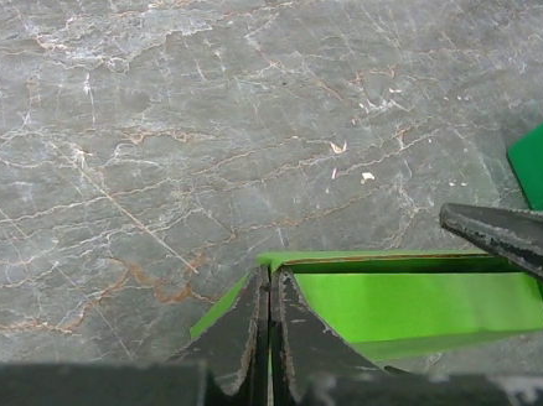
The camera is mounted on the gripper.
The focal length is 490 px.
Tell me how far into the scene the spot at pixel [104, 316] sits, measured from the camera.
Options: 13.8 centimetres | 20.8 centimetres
20.8 centimetres
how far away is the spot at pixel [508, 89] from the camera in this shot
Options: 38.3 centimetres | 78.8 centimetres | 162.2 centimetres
38.3 centimetres
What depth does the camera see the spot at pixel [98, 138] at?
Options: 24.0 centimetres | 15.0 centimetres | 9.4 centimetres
24.0 centimetres
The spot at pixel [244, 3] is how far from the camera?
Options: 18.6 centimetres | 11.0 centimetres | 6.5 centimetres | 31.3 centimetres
31.3 centimetres
